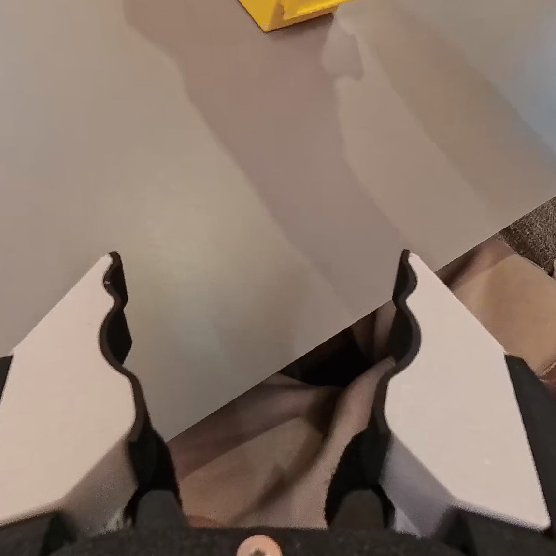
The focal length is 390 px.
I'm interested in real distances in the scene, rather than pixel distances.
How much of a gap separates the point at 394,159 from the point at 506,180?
10.4 cm

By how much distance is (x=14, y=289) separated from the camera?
18.8cm

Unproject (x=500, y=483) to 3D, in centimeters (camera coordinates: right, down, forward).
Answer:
(3.6, 3.3, 6.3)

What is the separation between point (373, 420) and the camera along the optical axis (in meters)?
0.075

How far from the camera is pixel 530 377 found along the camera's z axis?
8.3cm

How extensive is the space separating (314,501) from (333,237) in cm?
16.5

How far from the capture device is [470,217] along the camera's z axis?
30.1 cm

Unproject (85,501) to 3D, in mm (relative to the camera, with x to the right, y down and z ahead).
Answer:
(-30, 35, 59)

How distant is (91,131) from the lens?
0.232 metres

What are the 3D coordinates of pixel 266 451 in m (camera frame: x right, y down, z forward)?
(-0.008, 0.116, 0.254)

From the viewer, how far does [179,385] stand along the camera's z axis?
0.638ft

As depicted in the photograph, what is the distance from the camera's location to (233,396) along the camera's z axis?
0.659ft

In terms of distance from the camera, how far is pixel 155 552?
1.92 inches

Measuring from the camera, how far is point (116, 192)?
0.223 m
